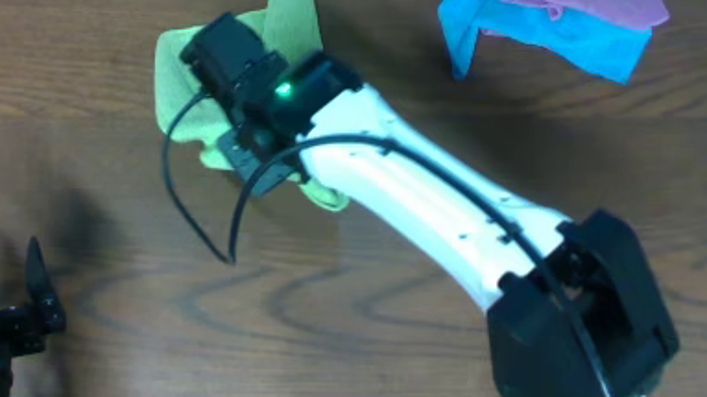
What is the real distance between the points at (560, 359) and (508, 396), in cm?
6.9
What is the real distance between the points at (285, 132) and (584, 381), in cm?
23.5
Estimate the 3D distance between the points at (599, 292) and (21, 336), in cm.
46.4
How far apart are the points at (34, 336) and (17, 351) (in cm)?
2.7
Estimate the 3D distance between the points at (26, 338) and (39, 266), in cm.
6.2
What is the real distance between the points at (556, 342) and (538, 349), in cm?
1.3
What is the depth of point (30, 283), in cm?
71.1
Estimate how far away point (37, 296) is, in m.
0.72
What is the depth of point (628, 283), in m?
0.46
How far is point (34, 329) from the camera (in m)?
0.71
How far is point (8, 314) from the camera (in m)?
0.69
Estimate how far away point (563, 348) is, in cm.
44.7
